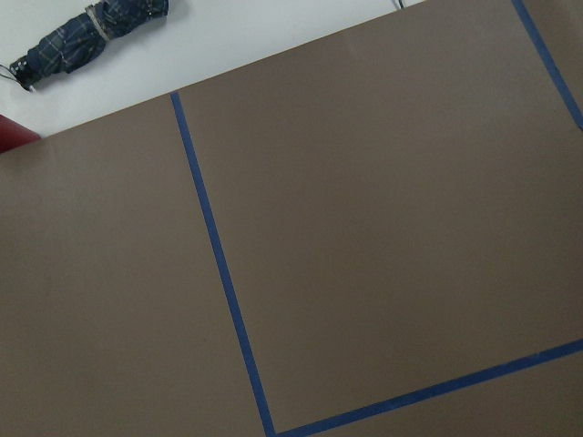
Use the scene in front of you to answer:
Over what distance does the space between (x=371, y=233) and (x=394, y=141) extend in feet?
0.339

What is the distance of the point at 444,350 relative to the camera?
41.2 cm

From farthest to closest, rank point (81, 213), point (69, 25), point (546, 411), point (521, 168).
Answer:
point (69, 25)
point (81, 213)
point (521, 168)
point (546, 411)

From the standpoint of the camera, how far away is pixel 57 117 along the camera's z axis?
0.622 meters

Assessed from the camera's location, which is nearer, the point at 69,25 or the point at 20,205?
the point at 20,205

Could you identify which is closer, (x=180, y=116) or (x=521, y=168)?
(x=521, y=168)

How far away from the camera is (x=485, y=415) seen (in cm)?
39.7

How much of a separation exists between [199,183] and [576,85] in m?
0.414

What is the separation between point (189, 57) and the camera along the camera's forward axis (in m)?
0.617

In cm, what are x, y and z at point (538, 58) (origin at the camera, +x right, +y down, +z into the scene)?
(26.4, -17.4, 45.2)

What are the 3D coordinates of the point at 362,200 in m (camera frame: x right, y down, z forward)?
(0.074, -0.021, 0.447)

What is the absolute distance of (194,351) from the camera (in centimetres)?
44.0

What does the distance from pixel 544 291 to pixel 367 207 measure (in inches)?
7.41

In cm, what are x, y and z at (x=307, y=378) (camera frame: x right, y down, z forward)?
(1.5, 15.7, 42.2)

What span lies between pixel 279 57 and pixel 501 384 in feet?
1.357

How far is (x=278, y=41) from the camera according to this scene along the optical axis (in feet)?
1.981

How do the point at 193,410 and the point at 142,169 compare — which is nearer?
the point at 193,410

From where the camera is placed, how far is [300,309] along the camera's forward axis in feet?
1.428

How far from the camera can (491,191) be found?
0.433m

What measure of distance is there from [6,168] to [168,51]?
0.272 metres

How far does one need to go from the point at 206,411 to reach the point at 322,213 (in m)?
0.235

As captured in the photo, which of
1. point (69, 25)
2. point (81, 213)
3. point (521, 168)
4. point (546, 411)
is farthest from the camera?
point (69, 25)

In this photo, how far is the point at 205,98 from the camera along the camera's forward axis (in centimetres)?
49.0
